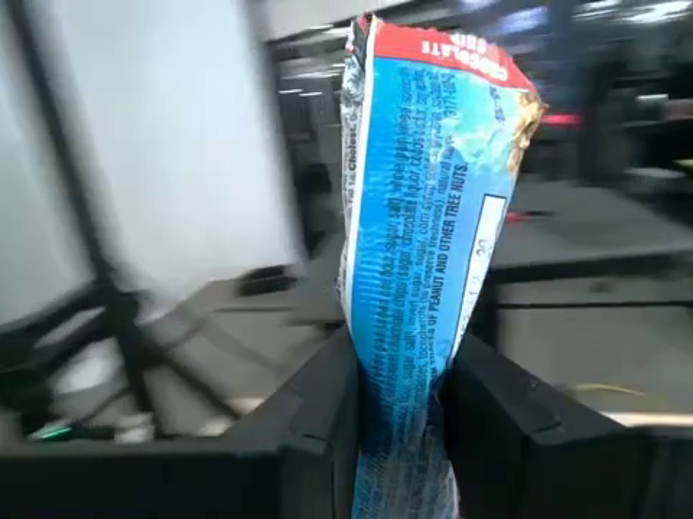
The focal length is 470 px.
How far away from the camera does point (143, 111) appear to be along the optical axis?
289.8cm

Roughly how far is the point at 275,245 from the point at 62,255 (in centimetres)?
131.4

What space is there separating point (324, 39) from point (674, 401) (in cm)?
280.3

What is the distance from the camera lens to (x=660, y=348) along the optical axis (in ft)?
7.575

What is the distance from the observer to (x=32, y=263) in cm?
259.0

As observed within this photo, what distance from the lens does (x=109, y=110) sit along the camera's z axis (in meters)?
2.839

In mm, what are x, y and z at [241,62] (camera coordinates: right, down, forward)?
(-659, -1241, 2951)

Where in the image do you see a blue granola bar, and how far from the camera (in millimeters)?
[425,216], 75 millimeters

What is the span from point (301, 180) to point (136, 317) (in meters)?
2.857

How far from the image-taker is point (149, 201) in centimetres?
304.9

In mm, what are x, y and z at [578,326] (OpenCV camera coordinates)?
(1306, 378, 2618)

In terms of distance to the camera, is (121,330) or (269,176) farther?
(269,176)

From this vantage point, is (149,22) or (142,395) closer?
(142,395)

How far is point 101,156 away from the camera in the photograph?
9.494ft

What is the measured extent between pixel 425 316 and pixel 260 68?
126.36 inches

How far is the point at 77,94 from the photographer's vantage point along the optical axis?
2.746 metres

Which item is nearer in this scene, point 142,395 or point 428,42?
point 428,42

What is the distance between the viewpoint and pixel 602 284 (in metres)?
3.029
